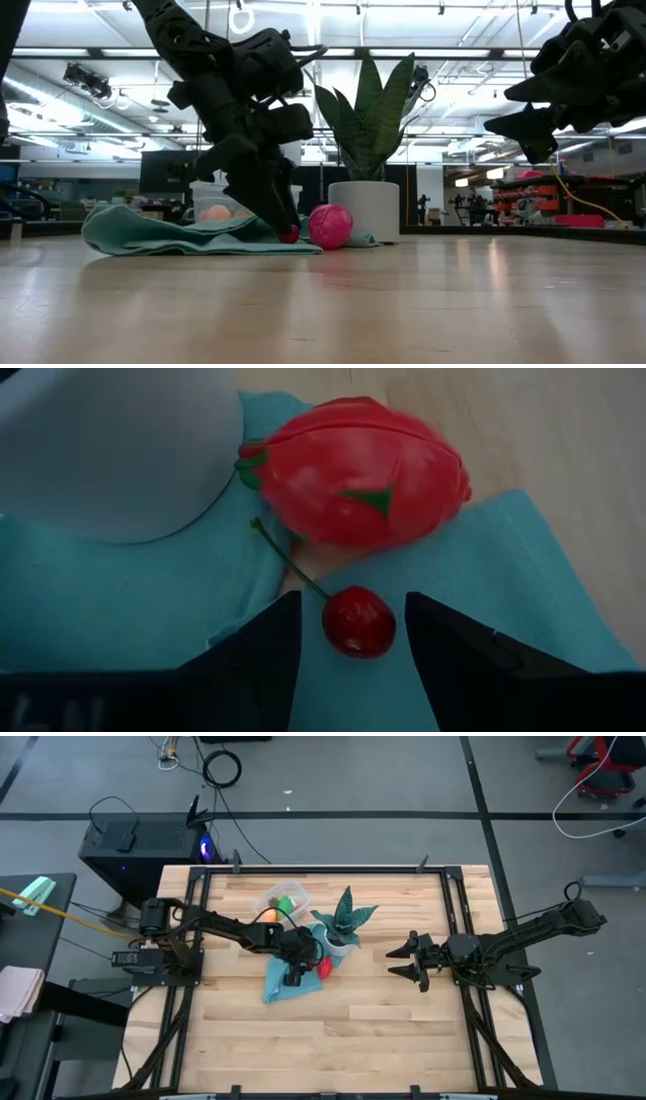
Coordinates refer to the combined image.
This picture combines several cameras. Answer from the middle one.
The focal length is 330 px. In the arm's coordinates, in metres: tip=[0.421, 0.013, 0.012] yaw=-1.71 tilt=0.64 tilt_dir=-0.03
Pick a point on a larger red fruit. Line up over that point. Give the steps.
Larger red fruit: pixel (352, 474)
Spot straight below the gripper: (356, 611)
Offset right in the image: about 0.000 m
Offset up in the image: about 0.033 m
Image right, in the arm's axes = (cos(yaw), sin(yaw)) = (cos(-1.71), sin(-1.71)) = (-0.139, -0.990)
Image up, in the arm's axes = (-sin(yaw), cos(yaw)) = (0.990, -0.139)
Move = offset right * image right + offset up * image up = 0.000 * (-0.139, -0.990) + 0.033 * (0.990, -0.139) = (0.033, -0.005) m
New position = tip + move = (0.421, 0.013) + (0.033, -0.005) = (0.454, 0.008) m
Distance to move = sqrt(0.033^2 + (-0.005)^2) = 0.033 m
Lined up before the move (within 0.02 m)? 0.033 >= 0.02, so no
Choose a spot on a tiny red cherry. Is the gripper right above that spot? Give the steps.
Tiny red cherry: pixel (359, 620)
Spot straight below the gripper: (356, 611)
Offset right in the image: about 0.001 m
Offset up in the image: about -0.003 m
Image right, in the arm's axes = (cos(yaw), sin(yaw)) = (cos(-1.71), sin(-1.71)) = (-0.139, -0.990)
Image up, in the arm's axes = (-sin(yaw), cos(yaw)) = (0.990, -0.139)
Move = offset right * image right + offset up * image up = 0.001 * (-0.139, -0.990) + (-0.003) * (0.990, -0.139) = (-0.003, -0.001) m
New position = tip + move = (0.421, 0.013) + (-0.003, -0.001) = (0.418, 0.012) m
Distance to move = sqrt((-0.003)^2 + (-0.001)^2) = 0.003 m
Lined up (within 0.02 m)? 0.003 < 0.02, so yes
